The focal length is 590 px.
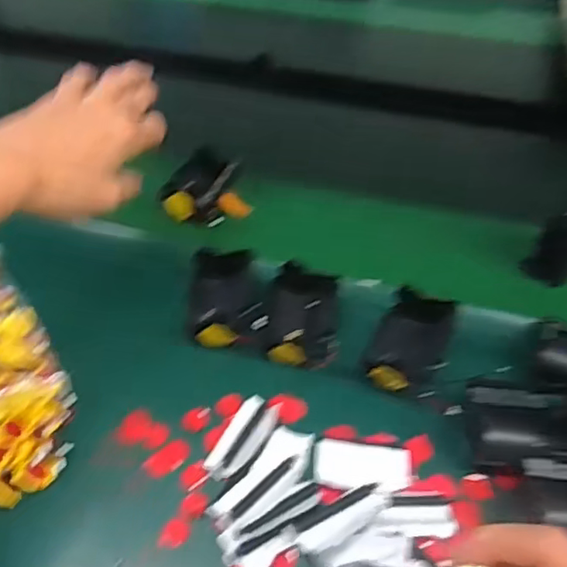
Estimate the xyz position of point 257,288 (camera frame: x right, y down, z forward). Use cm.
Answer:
(-2.1, 0.4, 45.2)

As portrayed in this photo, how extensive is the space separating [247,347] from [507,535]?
22.3cm

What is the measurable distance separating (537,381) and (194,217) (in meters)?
0.306

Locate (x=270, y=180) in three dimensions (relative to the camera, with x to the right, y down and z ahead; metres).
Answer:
(-0.020, -0.148, 0.846)

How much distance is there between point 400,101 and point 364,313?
45.6cm

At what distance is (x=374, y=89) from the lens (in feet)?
2.714

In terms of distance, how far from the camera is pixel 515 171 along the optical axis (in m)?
0.761

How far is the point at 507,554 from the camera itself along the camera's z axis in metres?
0.262

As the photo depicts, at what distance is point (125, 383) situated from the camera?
0.440 metres

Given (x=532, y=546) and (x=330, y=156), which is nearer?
(x=532, y=546)

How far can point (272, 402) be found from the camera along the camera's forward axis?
1.339 feet

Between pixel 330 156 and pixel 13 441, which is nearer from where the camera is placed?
pixel 13 441

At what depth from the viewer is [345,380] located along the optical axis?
426mm

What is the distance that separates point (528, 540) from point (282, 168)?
65.1 cm

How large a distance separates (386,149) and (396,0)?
9.99 inches

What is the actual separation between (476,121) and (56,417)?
2.116 feet

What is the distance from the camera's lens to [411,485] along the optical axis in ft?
1.251

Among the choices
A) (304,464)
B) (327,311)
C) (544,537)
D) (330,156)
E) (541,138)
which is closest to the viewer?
(544,537)

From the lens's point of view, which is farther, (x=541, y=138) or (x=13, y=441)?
(x=541, y=138)

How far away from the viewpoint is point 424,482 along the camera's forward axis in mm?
381

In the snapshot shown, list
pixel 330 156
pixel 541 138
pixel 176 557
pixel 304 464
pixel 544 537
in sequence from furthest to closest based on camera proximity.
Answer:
pixel 330 156
pixel 541 138
pixel 304 464
pixel 176 557
pixel 544 537

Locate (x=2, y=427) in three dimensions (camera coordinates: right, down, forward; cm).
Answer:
(-18.2, 9.4, 36.5)

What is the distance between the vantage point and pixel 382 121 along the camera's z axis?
2.671 ft
